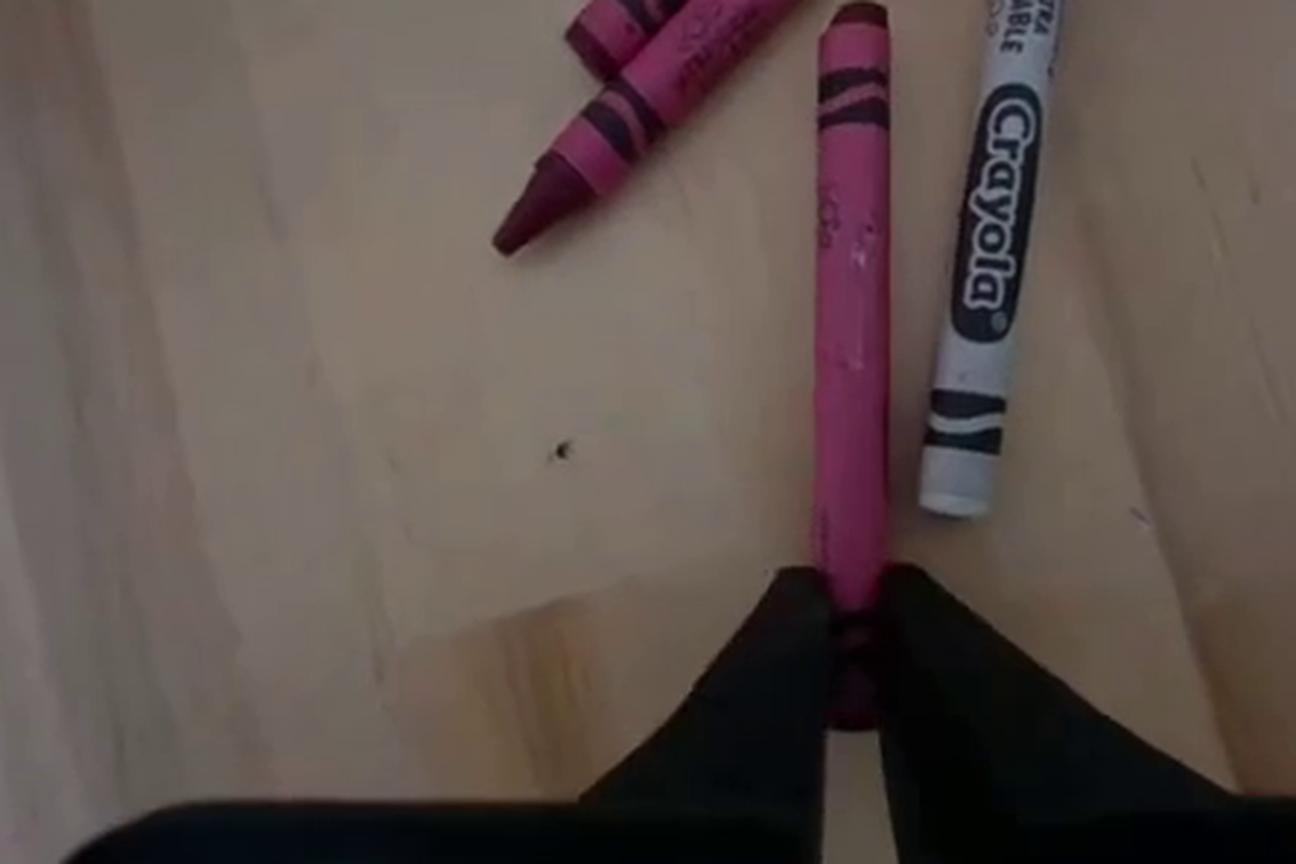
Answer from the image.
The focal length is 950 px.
the pinkish-red crayon seen at 853,51 long side (mm):
74
viewer distance to the pinkish-red crayon seen at 853,51 (mm):
96
